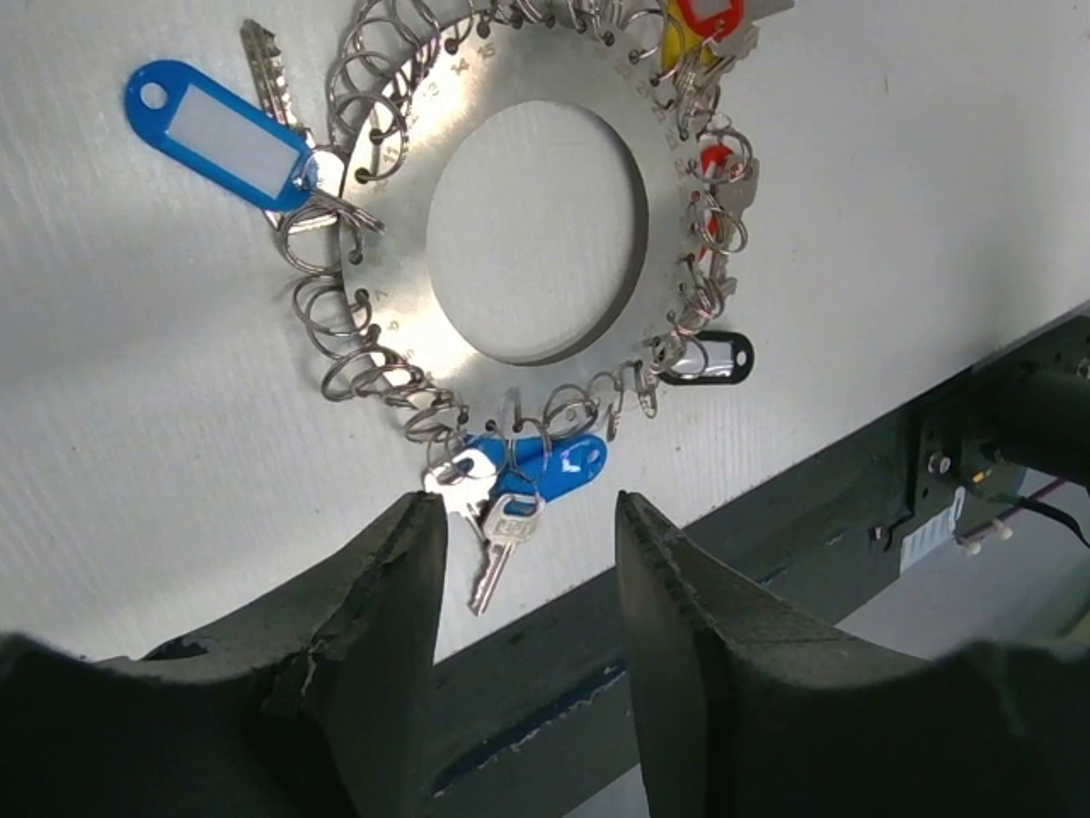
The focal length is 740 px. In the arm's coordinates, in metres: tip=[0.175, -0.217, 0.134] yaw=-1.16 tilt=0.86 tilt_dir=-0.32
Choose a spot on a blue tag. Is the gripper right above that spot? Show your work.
Blue tag: at (203, 126)
Where the gripper would land: (326, 402)
Offset right in the picture ≈ -0.028 m
Offset up in the picture ≈ 0.078 m
Picture right, in the arm's axes = (cos(yaw), sin(yaw)) = (cos(-1.16), sin(-1.16)) = (0.399, -0.917)
Picture up, in the arm's axes = (-sin(yaw), cos(yaw)) = (0.917, 0.399)
Move = offset right * picture right + offset up * picture up = -0.028 * (0.399, -0.917) + 0.078 * (0.917, 0.399) = (0.060, 0.057) m
Goal = tip + move = (0.175, -0.217) + (0.060, 0.057) = (0.235, -0.160) m
Length of the move = sqrt(0.060^2 + 0.057^2) = 0.083 m
Lined up (within 0.02 m)? 0.083 >= 0.02, so no
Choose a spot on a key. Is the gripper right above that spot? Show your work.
Key: at (508, 527)
Where the gripper would land: (326, 402)
Offset right in the picture ≈ 0.065 m
Offset up in the picture ≈ -0.058 m
Picture right, in the arm's axes = (cos(yaw), sin(yaw)) = (cos(-1.16), sin(-1.16)) = (0.399, -0.917)
Picture up, in the arm's axes = (-sin(yaw), cos(yaw)) = (0.917, 0.399)
Move = offset right * picture right + offset up * picture up = 0.065 * (0.399, -0.917) + (-0.058) * (0.917, 0.399) = (-0.027, -0.083) m
Goal = tip + move = (0.175, -0.217) + (-0.027, -0.083) = (0.148, -0.300) m
Length of the move = sqrt((-0.027)^2 + (-0.083)^2) = 0.087 m
Lined up (within 0.02 m)? 0.087 >= 0.02, so no
